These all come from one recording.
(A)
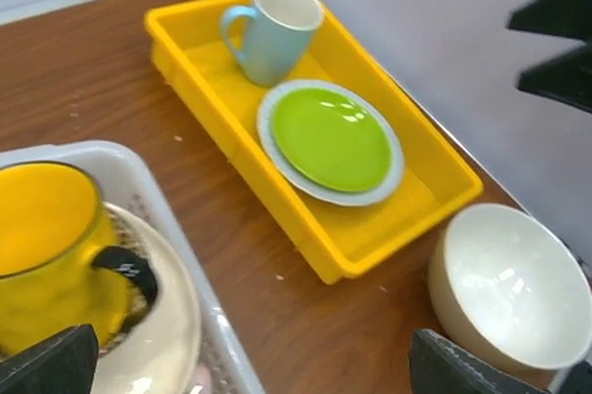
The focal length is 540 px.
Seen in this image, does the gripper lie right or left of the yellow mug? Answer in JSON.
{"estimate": "right"}
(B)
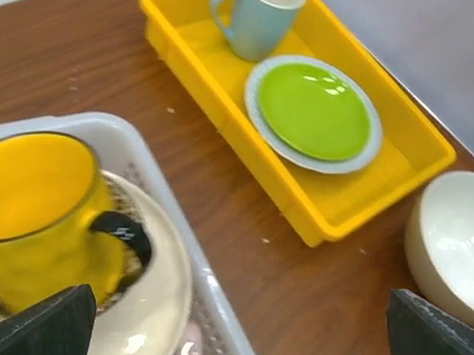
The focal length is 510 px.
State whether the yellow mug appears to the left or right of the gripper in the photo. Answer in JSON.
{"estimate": "left"}
